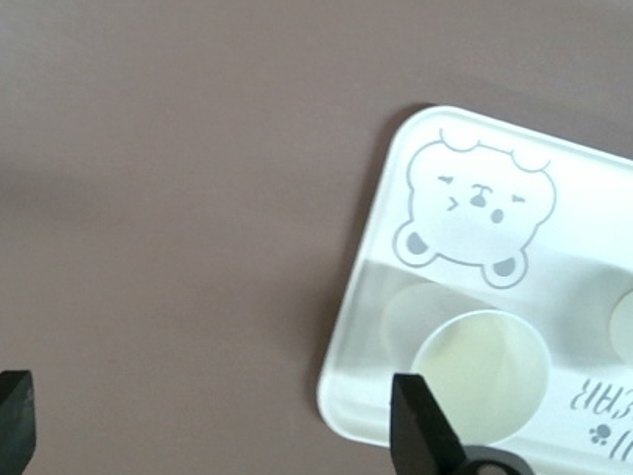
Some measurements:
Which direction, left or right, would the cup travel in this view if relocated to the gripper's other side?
left
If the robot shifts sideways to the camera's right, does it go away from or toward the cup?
toward
